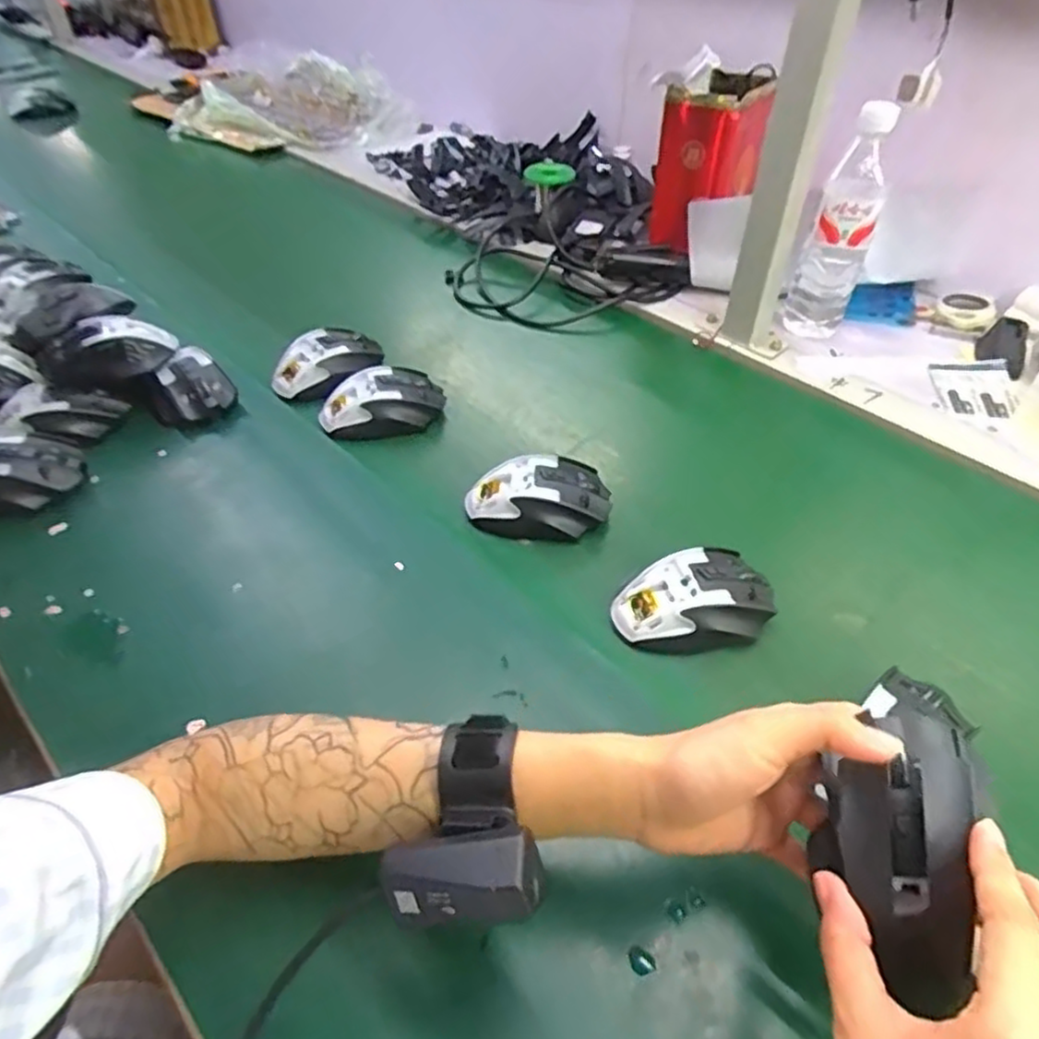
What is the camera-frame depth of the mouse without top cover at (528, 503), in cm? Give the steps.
Edge pixels: (464, 496), (612, 504)
True size across the line of sight ≈ 12.2 cm
Size in the image = √((612 − 464)² + (504 − 496)²) = 148 px
Focal length ≈ 700 px
Distance from the camera = focal length × true size ÷ size in the image = 700 × 12.2 ÷ 148 = 57.7 cm
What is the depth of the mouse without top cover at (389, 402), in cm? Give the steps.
Edge pixels: (318, 415), (446, 399)
True size across the line of sight ≈ 12.5 cm
Size in the image = √((446 − 318)² + (415 − 399)²) = 129 px
Distance from the camera = focal length × true size ÷ size in the image = 700 × 12.5 ÷ 129 = 67.8 cm
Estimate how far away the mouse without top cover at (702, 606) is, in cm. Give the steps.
Edge pixels: (609, 617), (773, 590)
True size across the line of sight ≈ 11.9 cm
Size in the image = √((773 − 609)² + (617 − 590)²) = 166 px
Distance from the camera = focal length × true size ÷ size in the image = 700 × 11.9 ÷ 166 = 50.2 cm
